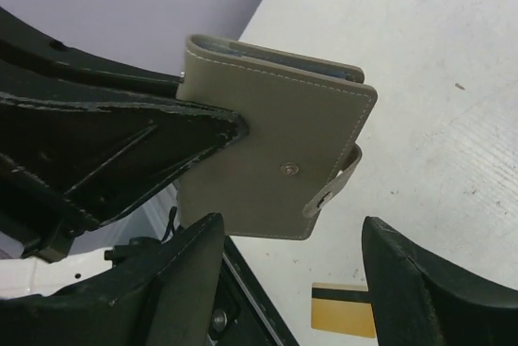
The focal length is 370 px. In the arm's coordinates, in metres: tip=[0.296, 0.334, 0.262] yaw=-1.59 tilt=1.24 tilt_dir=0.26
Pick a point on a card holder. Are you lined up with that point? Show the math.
Card holder: at (304, 107)
Going straight down, the gripper lands at: (471, 255)
Offset right in the picture ≈ 0.008 m (measured in the arm's xy plane; from this camera angle, the point appears left of the landing spot)
Offset up in the picture ≈ 0.048 m
Picture right, in the arm's axes = (cos(yaw), sin(yaw)) = (cos(-1.59), sin(-1.59)) = (-0.019, -1.000)
Picture up, in the arm's axes = (-sin(yaw), cos(yaw)) = (1.000, -0.019)
Move = offset right × picture right + offset up × picture up = 0.008 × (-0.019, -1.000) + 0.048 × (1.000, -0.019) = (0.048, -0.009) m
Target = tip + move = (0.296, 0.334) + (0.048, -0.009) = (0.344, 0.325) m
Distance to move = √(0.048² + (-0.009)²) = 0.049 m
Lined up (within 0.02 m)? 0.049 ≥ 0.02, so no
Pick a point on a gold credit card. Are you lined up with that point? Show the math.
Gold credit card: at (342, 309)
Going straight down, the gripper lands at: (471, 255)
Offset right in the picture ≈ -0.146 m
Offset up in the picture ≈ -0.055 m
Picture right, in the arm's axes = (cos(yaw), sin(yaw)) = (cos(-1.59), sin(-1.59)) = (-0.019, -1.000)
Picture up, in the arm's axes = (-sin(yaw), cos(yaw)) = (1.000, -0.019)
Move = offset right × picture right + offset up × picture up = -0.146 × (-0.019, -1.000) + (-0.055) × (1.000, -0.019) = (-0.052, 0.147) m
Target = tip + move = (0.296, 0.334) + (-0.052, 0.147) = (0.244, 0.481) m
Distance to move = √((-0.052)² + 0.147²) = 0.156 m
Lined up (within 0.02 m)? 0.156 ≥ 0.02, so no
